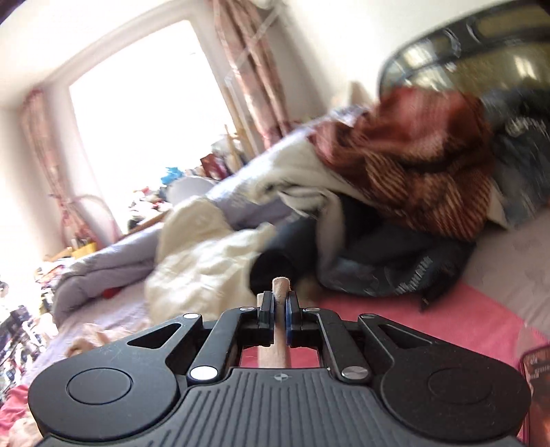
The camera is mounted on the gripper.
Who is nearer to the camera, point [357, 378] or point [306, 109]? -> point [357, 378]
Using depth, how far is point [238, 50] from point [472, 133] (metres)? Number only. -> 2.21
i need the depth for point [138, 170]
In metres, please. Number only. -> 2.64
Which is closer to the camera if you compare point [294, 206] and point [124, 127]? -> point [294, 206]
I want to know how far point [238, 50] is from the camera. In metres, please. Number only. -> 1.82
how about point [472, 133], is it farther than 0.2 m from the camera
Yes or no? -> yes
